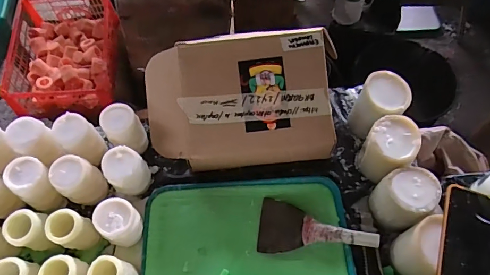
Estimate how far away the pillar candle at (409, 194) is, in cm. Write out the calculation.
Edges: (374, 217), (435, 175)
Physical span: about 12.2 cm
Apparent span = sqrt((435 - 374)^2 + (217 - 175)^2) = 74 px
Focal length: about 380 px
Distance from the camera = focal length * physical span / apparent span = 380 * 12.2 / 74 = 62.6 cm
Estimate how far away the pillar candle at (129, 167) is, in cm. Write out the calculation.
Edges: (102, 171), (150, 171)
Physical span: about 8.3 cm
Apparent span = 150 - 102 = 48 px
Distance from the camera = focal length * physical span / apparent span = 380 * 8.3 / 48 = 65.7 cm
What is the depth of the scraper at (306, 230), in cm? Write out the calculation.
Edges: (259, 223), (380, 240)
Physical span: about 20.6 cm
Apparent span = sqrt((380 - 259)^2 + (240 - 223)^2) = 122 px
Distance from the camera = focal length * physical span / apparent span = 380 * 20.6 / 122 = 64.2 cm
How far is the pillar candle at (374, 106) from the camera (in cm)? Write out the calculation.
Edges: (395, 73), (362, 139)
Physical span: about 13.8 cm
Apparent span = sqrt((395 - 362)^2 + (139 - 73)^2) = 74 px
Distance from the camera = focal length * physical span / apparent span = 380 * 13.8 / 74 = 70.9 cm
